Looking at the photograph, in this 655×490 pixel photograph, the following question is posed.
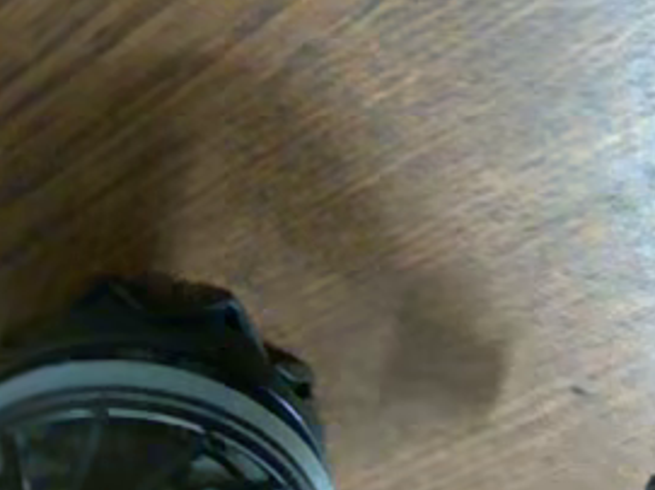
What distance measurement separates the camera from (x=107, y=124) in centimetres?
9.3

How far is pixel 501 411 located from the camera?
0.391ft

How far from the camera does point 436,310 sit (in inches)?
4.33

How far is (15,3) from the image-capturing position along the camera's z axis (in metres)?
0.086

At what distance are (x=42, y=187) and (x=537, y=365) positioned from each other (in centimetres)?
7.2

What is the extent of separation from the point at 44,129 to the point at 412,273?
51 mm

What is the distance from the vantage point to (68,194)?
0.319 feet

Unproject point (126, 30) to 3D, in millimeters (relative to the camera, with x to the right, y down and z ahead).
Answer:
(-23, -25, 88)

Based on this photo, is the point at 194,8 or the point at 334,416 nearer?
the point at 194,8

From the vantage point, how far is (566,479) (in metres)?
0.127

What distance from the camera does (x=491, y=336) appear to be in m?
0.113

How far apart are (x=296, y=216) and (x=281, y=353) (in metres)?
0.021

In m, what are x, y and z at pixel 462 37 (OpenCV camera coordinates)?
(0.015, -0.024, 0.092)

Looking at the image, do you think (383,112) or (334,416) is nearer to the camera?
(383,112)

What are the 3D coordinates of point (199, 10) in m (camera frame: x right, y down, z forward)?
(-0.015, -0.027, 0.088)

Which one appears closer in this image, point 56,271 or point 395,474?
point 56,271

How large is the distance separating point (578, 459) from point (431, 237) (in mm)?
46

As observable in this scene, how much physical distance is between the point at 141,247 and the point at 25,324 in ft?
0.069

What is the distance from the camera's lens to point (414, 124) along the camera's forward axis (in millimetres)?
97

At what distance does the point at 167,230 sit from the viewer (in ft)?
0.331

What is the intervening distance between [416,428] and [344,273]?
29 millimetres
